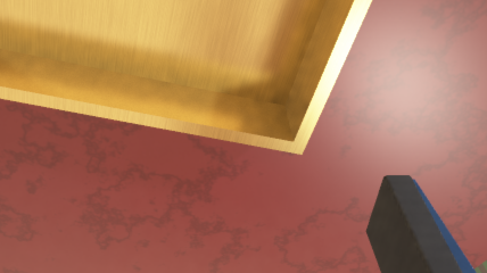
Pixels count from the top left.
(1) Compute the distance from the fingertips to the spot at (304, 228).
Solution: 23.7 centimeters
(2) gripper to the spot at (344, 167): go left or go right?
Solution: Right
(3) What's the camera depth reading for the spot at (344, 167)?
Solution: 28.7 centimeters
